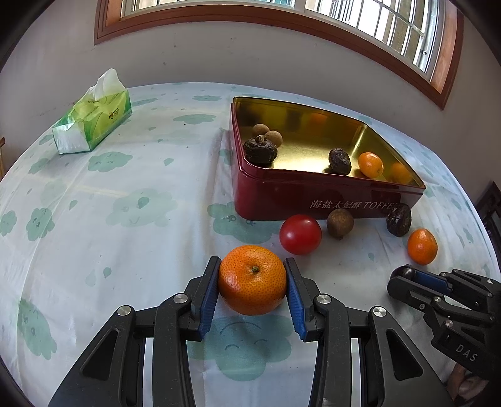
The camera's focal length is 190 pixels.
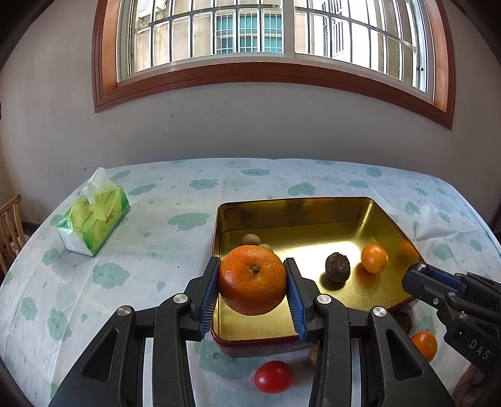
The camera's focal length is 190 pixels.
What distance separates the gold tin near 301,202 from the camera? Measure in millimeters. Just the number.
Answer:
263
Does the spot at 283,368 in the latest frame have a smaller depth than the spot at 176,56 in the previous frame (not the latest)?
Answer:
Yes.
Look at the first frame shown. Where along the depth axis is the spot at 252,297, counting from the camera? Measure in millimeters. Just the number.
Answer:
91
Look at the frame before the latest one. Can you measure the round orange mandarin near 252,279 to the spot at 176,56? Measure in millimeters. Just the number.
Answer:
716
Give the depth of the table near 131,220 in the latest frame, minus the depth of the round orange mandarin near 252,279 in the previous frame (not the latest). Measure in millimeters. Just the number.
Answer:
208
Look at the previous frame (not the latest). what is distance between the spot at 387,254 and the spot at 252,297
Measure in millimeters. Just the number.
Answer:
149
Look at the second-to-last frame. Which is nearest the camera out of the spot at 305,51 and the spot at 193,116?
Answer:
spot at 193,116
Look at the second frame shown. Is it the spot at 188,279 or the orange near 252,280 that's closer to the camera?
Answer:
orange near 252,280
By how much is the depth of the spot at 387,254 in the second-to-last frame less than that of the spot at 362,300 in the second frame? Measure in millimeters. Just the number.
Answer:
24
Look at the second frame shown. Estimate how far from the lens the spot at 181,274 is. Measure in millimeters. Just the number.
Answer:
215
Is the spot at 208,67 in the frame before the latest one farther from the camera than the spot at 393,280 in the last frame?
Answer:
Yes.
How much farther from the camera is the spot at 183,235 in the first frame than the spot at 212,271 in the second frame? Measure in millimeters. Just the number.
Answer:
39
